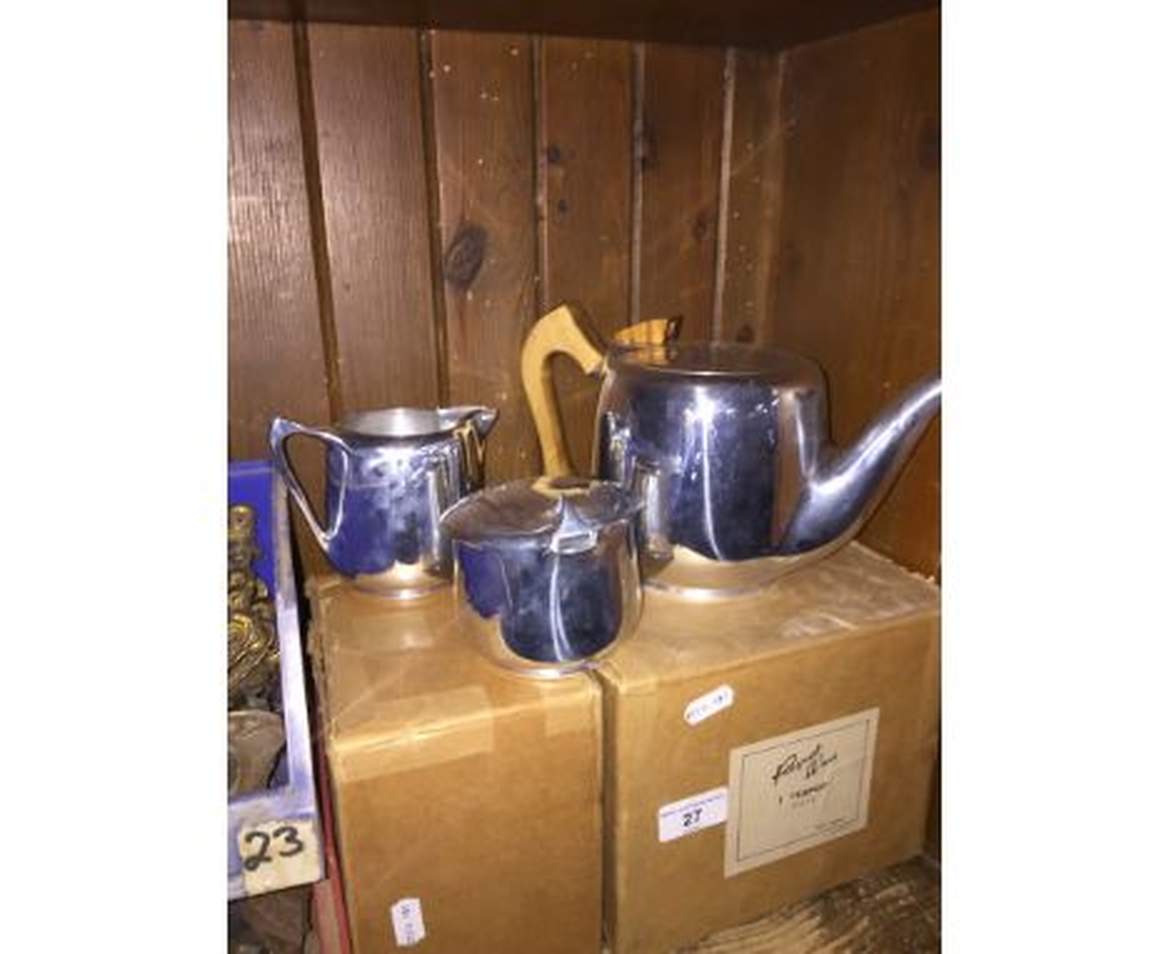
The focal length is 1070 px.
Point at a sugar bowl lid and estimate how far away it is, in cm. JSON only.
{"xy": [540, 513], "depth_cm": 53.2}
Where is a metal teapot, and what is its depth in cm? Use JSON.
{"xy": [723, 450], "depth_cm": 57.0}
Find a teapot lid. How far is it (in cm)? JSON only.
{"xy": [720, 363], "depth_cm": 59.9}
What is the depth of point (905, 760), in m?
0.626
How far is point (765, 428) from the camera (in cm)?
57.1
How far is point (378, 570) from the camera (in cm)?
61.1
